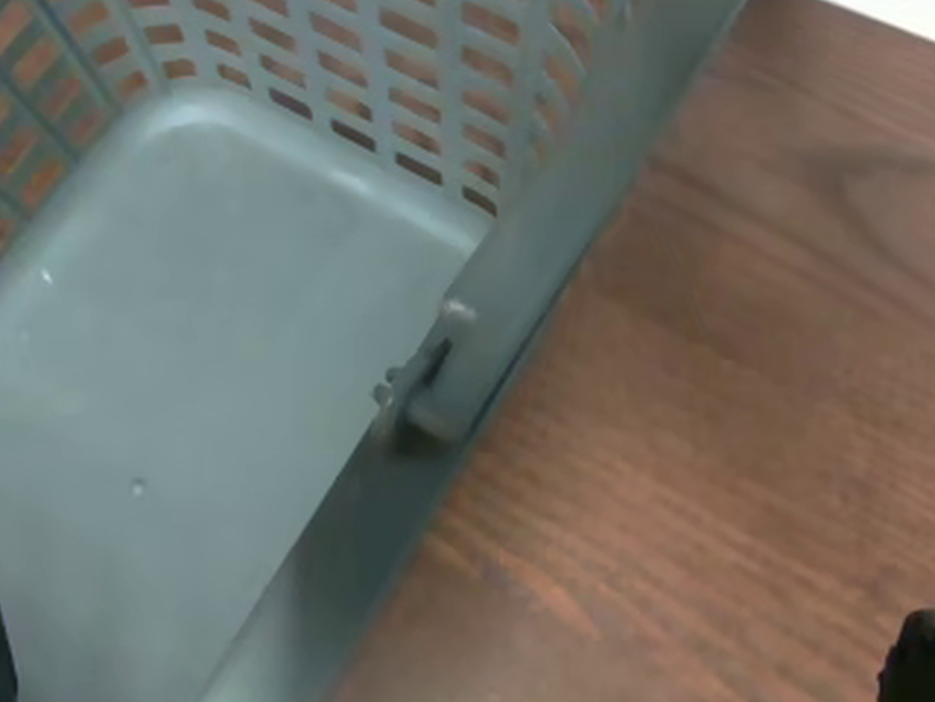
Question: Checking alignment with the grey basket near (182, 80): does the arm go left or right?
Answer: left

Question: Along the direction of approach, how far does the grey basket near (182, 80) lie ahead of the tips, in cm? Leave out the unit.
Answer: 39.2

